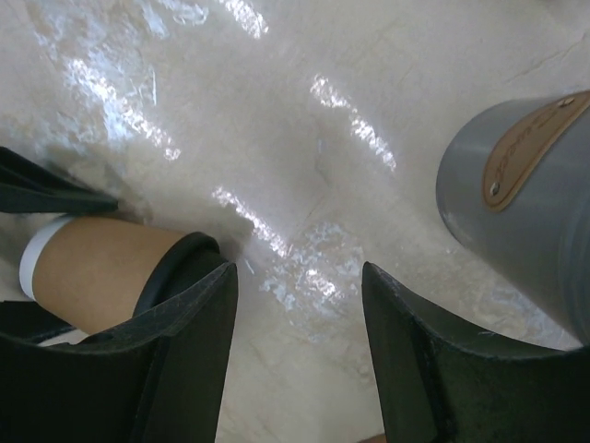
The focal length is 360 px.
measured fingertip distance to the kraft cup located at <97, 271>: 0.122 m.
